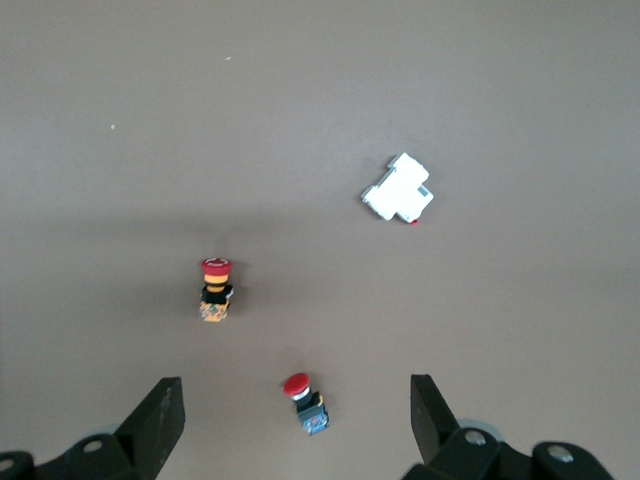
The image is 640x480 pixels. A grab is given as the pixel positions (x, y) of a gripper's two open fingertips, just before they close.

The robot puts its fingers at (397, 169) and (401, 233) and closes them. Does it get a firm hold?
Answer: No

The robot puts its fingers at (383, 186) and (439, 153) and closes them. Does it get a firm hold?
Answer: No

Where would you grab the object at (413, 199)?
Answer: [[391, 221], [402, 151]]

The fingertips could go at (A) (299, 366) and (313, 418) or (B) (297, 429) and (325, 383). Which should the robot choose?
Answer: B

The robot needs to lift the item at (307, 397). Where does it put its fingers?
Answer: [[290, 408], [327, 391]]

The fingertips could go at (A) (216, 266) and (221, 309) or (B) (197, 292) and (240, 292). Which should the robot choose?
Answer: B

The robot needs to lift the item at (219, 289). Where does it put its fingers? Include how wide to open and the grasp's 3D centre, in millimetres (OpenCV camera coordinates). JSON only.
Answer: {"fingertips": [[196, 286], [241, 289]], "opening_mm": 59, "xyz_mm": [-136, 62, 512]}

